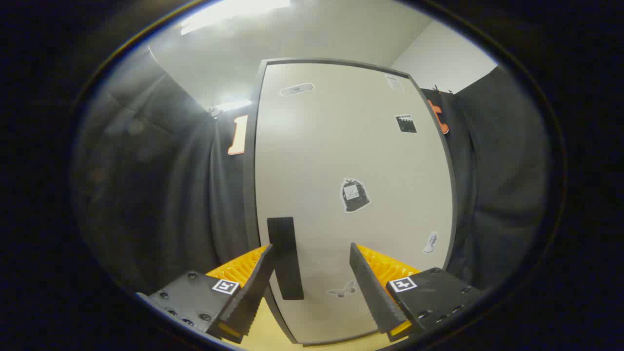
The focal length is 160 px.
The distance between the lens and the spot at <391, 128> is 21 centimeters.
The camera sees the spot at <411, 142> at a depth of 21 centimeters.
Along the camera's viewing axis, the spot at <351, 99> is 22 centimeters out.
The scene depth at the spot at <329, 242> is 18 centimeters.
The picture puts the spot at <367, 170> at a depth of 20 centimeters.
